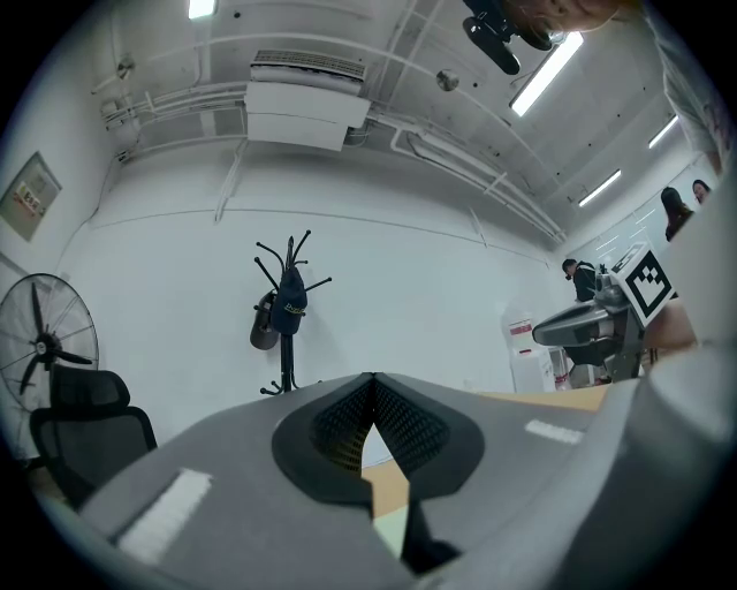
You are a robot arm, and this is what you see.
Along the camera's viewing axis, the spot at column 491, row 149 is 2034 mm out.
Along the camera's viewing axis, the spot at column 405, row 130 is 1199 mm out.
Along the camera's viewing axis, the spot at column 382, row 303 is 1054 mm out.
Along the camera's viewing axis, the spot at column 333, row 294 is 974 mm out.
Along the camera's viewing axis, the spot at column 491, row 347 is 1227 mm out.
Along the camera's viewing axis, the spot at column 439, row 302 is 1208 mm out.
